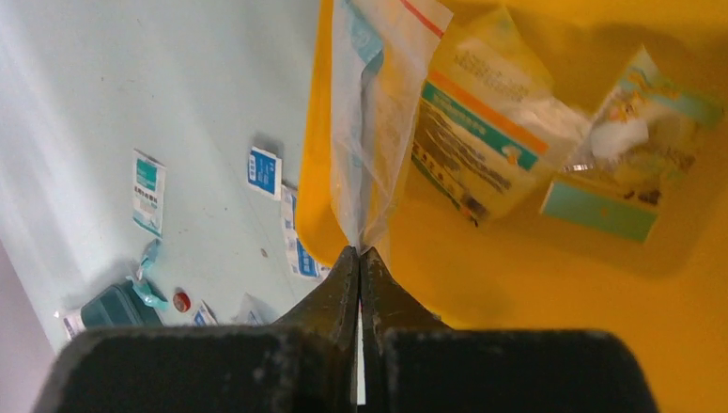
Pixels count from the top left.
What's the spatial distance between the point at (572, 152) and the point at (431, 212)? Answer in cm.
My estimate is 12.0 centimetres.
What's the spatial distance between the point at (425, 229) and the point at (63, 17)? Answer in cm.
My estimate is 52.2 centimetres.
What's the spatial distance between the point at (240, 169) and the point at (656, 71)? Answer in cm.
My estimate is 34.7 centimetres.
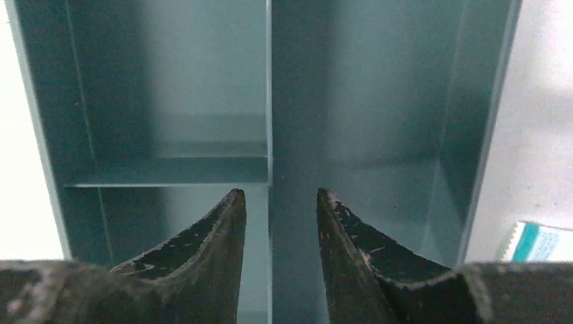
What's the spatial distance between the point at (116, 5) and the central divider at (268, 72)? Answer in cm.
My estimate is 6.1 centimetres.
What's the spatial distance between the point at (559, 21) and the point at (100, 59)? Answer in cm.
My estimate is 17.8 centimetres.
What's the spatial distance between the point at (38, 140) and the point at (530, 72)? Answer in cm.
My estimate is 18.9 centimetres.
